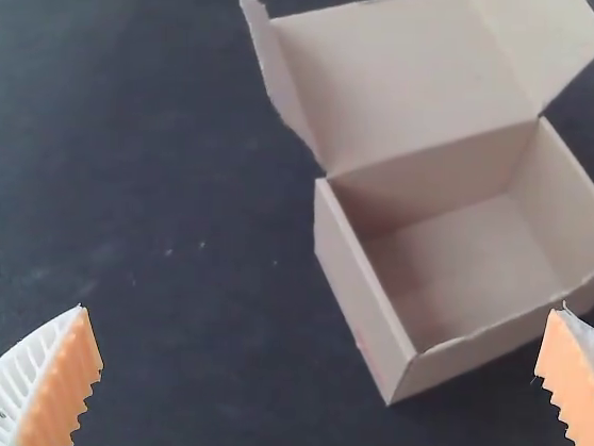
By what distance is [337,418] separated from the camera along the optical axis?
0.359 meters

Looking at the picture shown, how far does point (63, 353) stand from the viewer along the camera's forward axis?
0.109 m

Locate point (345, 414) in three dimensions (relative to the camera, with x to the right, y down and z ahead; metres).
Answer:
(0.030, 0.123, 0.361)

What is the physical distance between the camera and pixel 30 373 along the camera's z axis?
0.101m

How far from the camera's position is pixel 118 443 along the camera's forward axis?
347 millimetres

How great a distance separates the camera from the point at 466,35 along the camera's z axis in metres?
0.393

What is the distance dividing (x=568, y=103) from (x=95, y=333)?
48.1cm

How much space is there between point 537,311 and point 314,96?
0.189 metres

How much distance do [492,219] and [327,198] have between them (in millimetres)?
164

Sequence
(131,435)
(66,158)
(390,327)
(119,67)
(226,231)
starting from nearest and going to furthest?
(390,327) < (131,435) < (226,231) < (66,158) < (119,67)

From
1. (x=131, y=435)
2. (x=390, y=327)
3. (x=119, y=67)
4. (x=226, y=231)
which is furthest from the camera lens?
(x=119, y=67)

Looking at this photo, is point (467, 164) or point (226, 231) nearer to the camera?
point (467, 164)

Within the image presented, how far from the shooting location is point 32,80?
55.0 cm

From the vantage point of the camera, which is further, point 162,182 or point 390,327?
point 162,182

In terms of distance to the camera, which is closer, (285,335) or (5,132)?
(285,335)

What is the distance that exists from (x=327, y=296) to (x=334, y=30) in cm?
18.5

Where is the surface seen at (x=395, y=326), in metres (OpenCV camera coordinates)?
(0.051, 0.054, 0.302)

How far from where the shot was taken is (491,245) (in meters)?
0.427

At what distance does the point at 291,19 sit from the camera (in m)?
0.388

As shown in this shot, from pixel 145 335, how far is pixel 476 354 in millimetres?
222

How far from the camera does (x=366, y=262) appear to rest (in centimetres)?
32.4

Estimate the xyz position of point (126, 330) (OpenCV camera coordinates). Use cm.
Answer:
(-12.1, 7.6, 39.4)

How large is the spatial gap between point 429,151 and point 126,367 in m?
0.248
